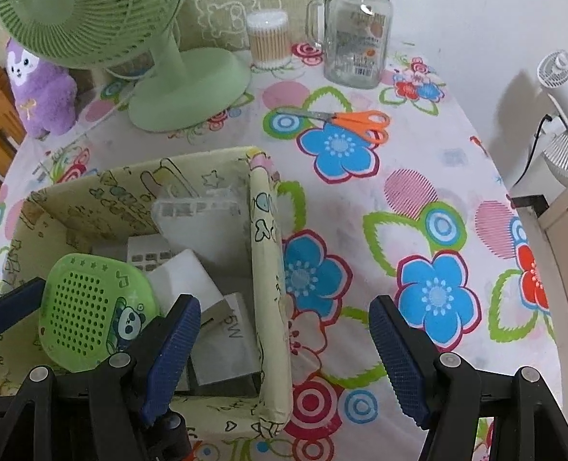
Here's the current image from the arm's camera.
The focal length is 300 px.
The cotton-swab tub near column 268, row 37 — depth? 32.2 cm.
The green desk fan near column 103, row 3 — depth? 14.4 cm.
The flowered tablecloth near column 431, row 207 — depth? 25.1 cm.
The panda gadget near column 92, row 312 — depth? 13.8 cm.
The spot at column 398, row 162 — depth? 27.7 cm.
